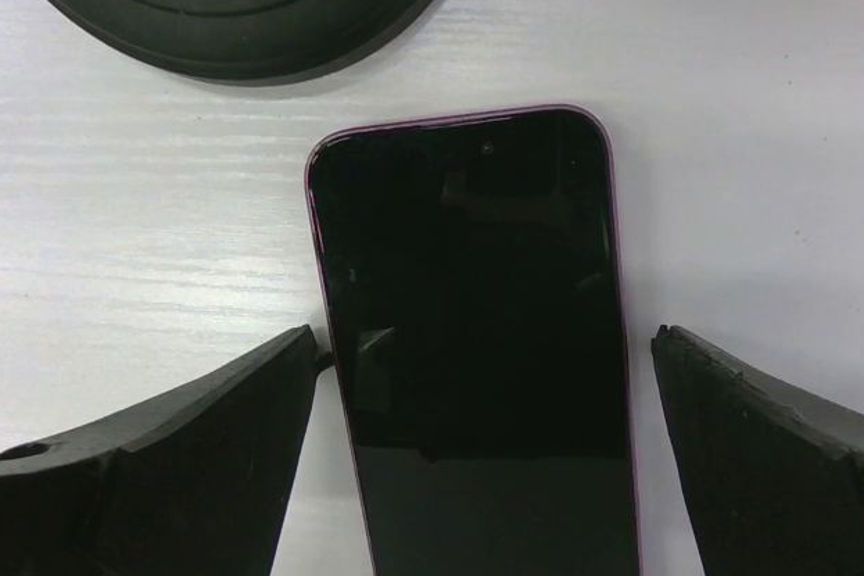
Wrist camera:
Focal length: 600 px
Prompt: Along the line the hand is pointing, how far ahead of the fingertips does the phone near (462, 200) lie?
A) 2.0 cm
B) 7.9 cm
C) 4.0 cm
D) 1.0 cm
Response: A

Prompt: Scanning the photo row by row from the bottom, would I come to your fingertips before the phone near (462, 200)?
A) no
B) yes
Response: B

